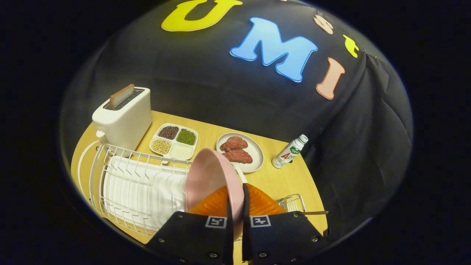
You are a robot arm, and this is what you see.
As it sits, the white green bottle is 19.6 cm tall.
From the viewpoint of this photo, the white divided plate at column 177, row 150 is 36.6 cm away.
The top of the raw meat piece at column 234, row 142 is 2.9 cm above the work surface.
